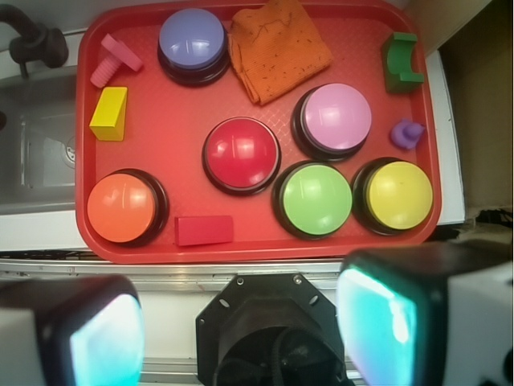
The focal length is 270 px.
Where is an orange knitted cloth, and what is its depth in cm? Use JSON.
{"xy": [277, 47], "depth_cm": 28.3}
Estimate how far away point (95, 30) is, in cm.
30.2
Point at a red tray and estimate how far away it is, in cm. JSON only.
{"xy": [173, 129], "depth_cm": 30.5}
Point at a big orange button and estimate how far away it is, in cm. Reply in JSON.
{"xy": [123, 207], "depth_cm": 27.3}
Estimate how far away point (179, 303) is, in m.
0.294
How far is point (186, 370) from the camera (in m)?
0.287
